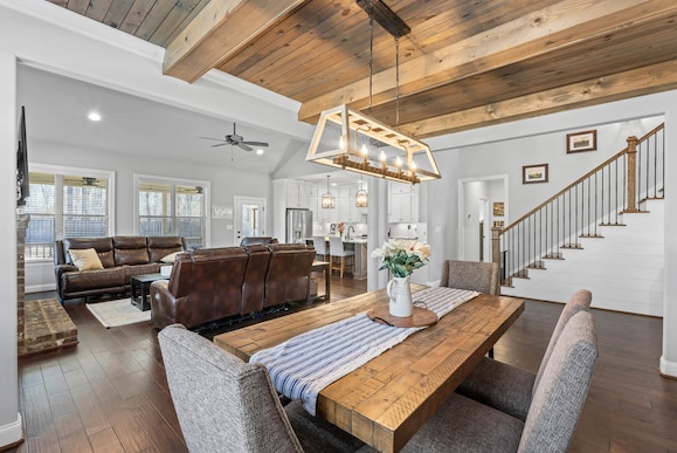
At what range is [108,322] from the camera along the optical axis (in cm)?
399

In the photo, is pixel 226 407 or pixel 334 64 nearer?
pixel 226 407

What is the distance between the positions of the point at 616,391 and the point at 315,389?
2657 mm

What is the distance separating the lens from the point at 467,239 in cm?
699

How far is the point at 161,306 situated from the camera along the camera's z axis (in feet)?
11.8

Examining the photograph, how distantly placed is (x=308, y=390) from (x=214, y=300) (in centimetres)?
290

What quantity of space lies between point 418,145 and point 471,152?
189 inches

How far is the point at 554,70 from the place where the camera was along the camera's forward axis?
2672 mm

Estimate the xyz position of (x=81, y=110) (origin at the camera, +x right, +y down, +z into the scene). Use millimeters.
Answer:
(-4362, -1969, 5459)

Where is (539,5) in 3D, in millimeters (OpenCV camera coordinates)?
(1220, -1339, 1887)

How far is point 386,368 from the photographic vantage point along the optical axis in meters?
1.28

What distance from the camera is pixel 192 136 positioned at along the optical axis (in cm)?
689

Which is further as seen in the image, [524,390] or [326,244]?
[326,244]

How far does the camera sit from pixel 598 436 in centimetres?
192

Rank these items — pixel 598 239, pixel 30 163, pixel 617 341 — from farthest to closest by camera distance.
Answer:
pixel 30 163
pixel 598 239
pixel 617 341

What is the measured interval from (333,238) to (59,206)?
529 centimetres

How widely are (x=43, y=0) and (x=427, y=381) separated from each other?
2.94 m

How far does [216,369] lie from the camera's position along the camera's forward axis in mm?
776

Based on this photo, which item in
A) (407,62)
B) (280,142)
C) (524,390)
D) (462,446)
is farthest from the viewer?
(280,142)

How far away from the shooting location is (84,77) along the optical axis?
7.15 feet

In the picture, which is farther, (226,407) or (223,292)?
(223,292)

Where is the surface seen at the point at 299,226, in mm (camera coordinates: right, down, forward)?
(-1109, -5, 9264)

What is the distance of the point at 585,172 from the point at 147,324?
7372 millimetres
